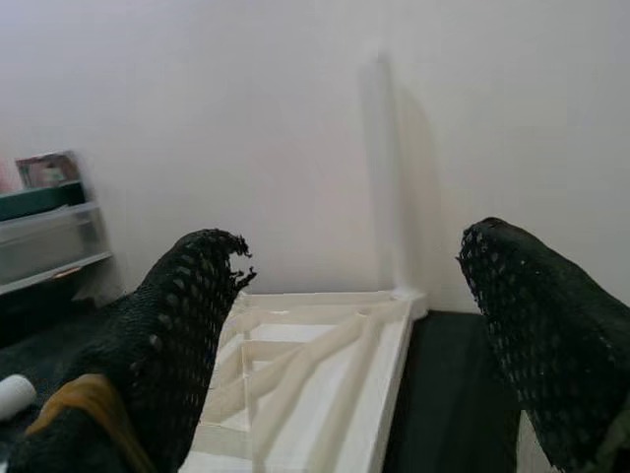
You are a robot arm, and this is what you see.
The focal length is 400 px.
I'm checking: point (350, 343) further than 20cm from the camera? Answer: yes
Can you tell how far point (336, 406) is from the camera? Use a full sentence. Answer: Point (336, 406) has a depth from the camera of 42.4cm.
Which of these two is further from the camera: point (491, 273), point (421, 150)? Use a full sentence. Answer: From the camera's viewpoint, the farther of point (491, 273) and point (421, 150) is point (421, 150).
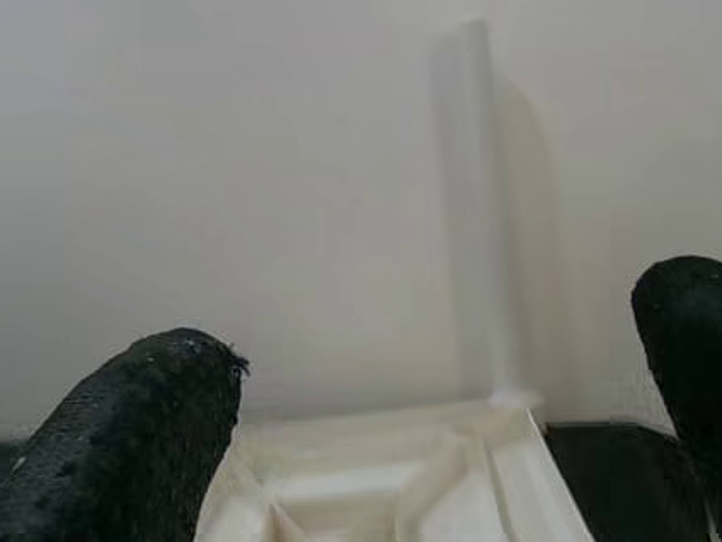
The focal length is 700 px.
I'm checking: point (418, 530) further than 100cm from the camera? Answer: no
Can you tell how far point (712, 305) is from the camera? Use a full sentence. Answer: Point (712, 305) has a depth from the camera of 8.3cm.
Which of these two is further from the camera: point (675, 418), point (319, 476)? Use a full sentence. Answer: From the camera's viewpoint, the farther of point (675, 418) and point (319, 476) is point (319, 476).
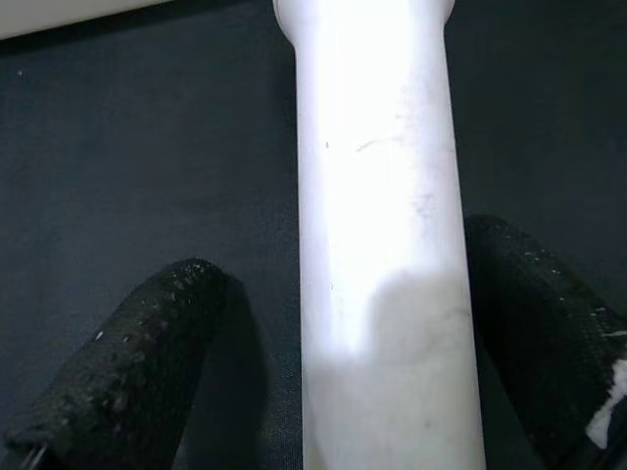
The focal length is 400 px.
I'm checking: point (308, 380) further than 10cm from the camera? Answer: no
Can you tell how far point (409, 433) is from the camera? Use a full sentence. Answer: Point (409, 433) has a depth from the camera of 6.4cm.
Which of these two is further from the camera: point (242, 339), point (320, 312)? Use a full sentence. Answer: From the camera's viewpoint, the farther of point (242, 339) and point (320, 312) is point (242, 339).
